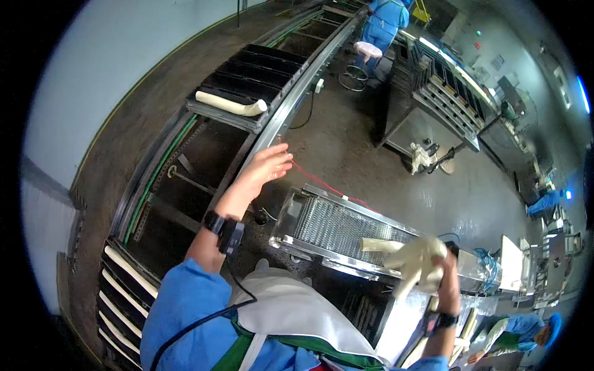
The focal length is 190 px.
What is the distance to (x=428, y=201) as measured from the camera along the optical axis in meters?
1.911

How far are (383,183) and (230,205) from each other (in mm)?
1777

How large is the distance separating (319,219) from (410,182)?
1.631 meters

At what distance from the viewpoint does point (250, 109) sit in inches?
26.89

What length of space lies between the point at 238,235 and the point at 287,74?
2.564 feet

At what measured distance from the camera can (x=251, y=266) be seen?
123.7cm

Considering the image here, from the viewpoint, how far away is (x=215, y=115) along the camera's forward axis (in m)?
0.671

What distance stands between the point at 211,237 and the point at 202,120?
823mm

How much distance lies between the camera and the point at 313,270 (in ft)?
4.632

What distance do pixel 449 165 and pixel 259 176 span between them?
275.3 cm

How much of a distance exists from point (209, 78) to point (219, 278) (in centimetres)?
91.8

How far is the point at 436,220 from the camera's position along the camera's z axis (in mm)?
1893

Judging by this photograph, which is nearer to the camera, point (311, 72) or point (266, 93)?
point (266, 93)

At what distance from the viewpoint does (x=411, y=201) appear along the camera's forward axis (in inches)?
73.88

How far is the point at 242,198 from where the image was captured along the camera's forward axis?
1.146 ft

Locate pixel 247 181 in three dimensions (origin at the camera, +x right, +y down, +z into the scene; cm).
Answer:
(-11.8, -1.1, 34.4)

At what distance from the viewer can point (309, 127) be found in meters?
1.839

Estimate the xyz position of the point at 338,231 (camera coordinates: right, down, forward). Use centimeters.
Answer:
(10.1, 15.9, 67.9)

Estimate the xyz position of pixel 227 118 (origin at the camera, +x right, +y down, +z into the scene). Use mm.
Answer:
(-329, -274, 672)
